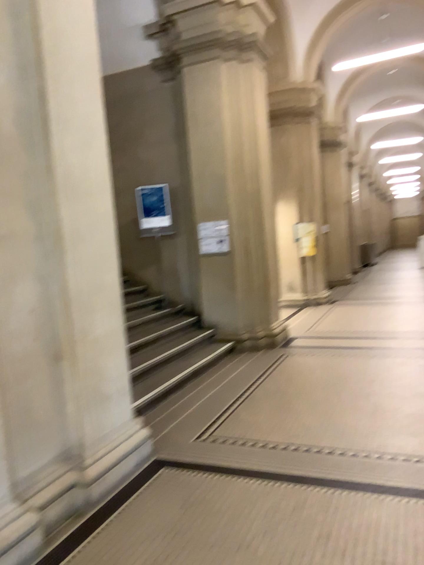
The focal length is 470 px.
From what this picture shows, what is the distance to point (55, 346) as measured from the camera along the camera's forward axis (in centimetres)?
278

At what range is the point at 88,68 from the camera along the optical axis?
9.91ft

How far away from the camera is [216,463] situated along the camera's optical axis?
127 inches

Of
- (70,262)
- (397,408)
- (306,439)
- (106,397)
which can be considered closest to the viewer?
(70,262)

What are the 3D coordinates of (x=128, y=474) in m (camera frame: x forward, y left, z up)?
(3.07, 0.56, -1.27)

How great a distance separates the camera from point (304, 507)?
8.49 ft

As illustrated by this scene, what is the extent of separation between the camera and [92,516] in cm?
268

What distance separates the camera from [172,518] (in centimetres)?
258

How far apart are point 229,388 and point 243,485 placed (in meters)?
1.86

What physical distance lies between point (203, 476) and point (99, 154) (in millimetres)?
2226

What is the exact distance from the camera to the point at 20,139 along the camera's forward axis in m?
2.58

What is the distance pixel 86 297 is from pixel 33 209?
2.06 feet

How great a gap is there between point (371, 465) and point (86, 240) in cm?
232

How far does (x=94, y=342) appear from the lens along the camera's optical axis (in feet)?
9.87

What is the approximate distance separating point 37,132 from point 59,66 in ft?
1.54

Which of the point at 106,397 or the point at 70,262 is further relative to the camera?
the point at 106,397

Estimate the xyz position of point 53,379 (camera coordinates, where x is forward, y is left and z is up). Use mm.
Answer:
(2760, 943, -583)

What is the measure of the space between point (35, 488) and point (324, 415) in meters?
2.35

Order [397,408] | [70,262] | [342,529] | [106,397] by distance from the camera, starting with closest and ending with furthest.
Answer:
[342,529] → [70,262] → [106,397] → [397,408]

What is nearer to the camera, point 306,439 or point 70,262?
point 70,262

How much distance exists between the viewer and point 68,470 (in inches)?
109

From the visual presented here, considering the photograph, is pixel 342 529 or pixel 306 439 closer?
pixel 342 529

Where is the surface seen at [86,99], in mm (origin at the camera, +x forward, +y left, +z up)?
(3004, 814, 1166)
